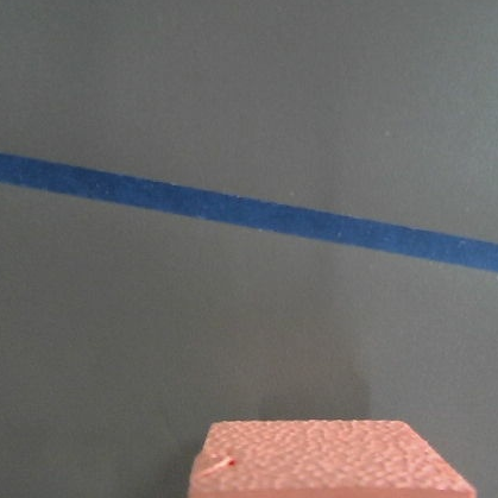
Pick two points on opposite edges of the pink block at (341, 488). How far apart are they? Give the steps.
True size ≈ 5.8 cm
Opposite edges: (189, 488), (472, 488)
Size in the image = 472 − 189 = 283 px
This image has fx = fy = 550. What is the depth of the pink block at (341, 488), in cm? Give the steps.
Distance from the camera = focal length × true size ÷ size in the image = 550 × 5.8 ÷ 283 = 11.3 cm
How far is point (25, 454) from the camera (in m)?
0.179
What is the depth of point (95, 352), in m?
0.183
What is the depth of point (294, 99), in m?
0.191
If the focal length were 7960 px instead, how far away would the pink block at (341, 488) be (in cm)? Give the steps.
Distance from the camera = focal length × true size ÷ size in the image = 7960 × 5.8 ÷ 283 = 163.1 cm
